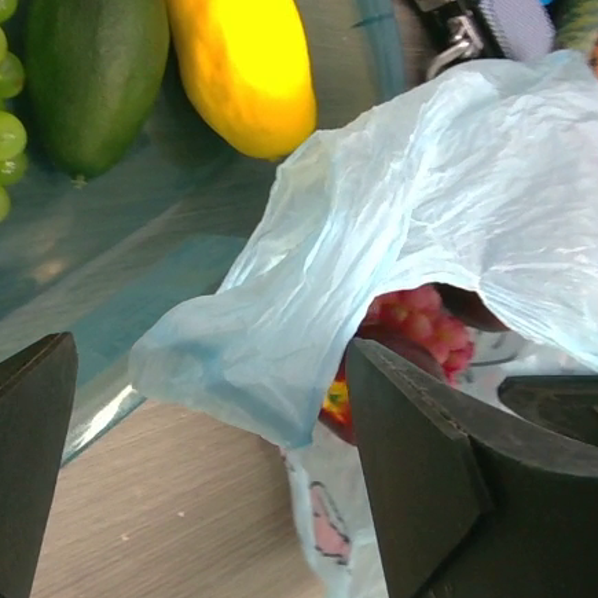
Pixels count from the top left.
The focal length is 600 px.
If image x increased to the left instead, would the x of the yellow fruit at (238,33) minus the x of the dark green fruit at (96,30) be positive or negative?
negative
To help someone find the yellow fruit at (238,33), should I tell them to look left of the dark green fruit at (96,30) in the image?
no
